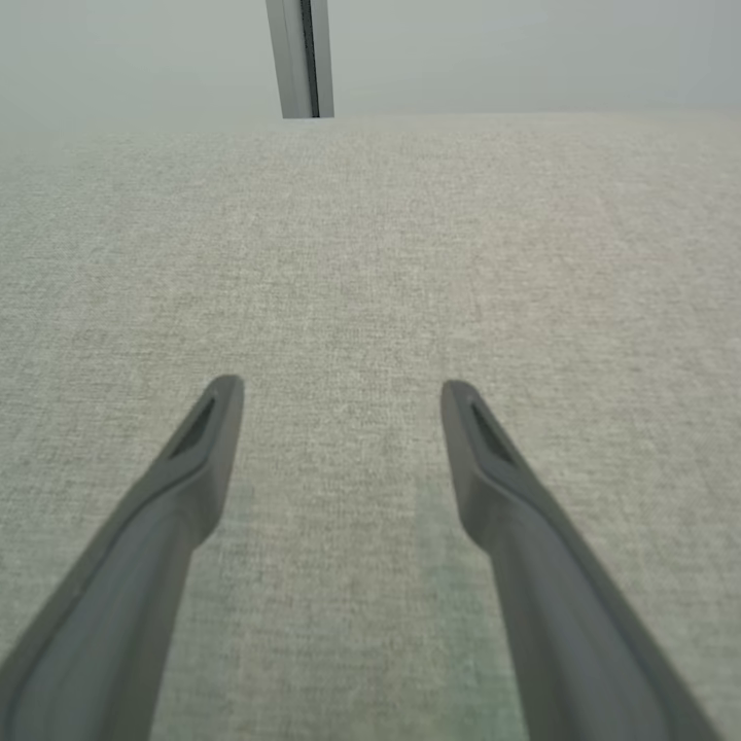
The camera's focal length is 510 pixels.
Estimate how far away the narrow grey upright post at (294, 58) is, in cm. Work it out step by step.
Real size ≈ 6.3 cm
Endpoints: (274, 60), (330, 56)
Apparent size = sqrt((330 - 274)^2 + (60 - 56)^2) = 56 px
Distance from the camera = focal length * real size / apparent size = 510 * 6.3 / 56 = 57.4 cm
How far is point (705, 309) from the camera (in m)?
0.17
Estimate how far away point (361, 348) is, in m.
0.16
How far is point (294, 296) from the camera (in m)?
0.18
